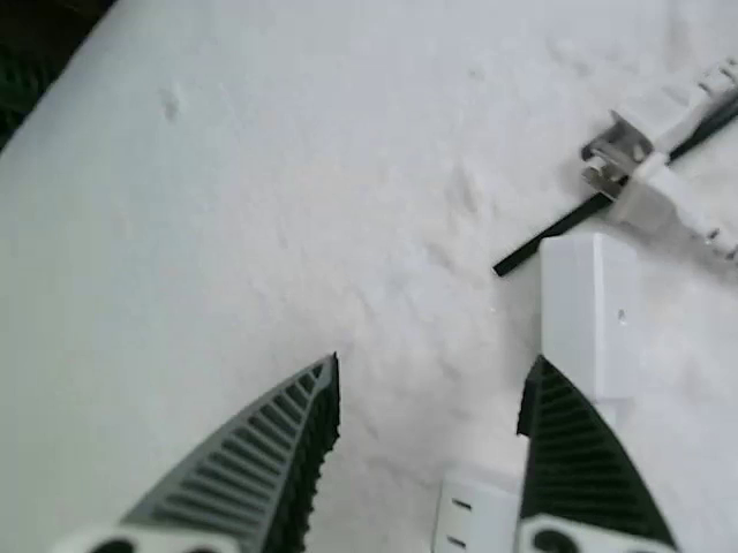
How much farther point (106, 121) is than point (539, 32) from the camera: 165 mm.
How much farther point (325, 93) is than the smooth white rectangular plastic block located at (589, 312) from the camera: 91 mm.
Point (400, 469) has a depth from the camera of 221 mm.
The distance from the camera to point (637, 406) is 180 mm.
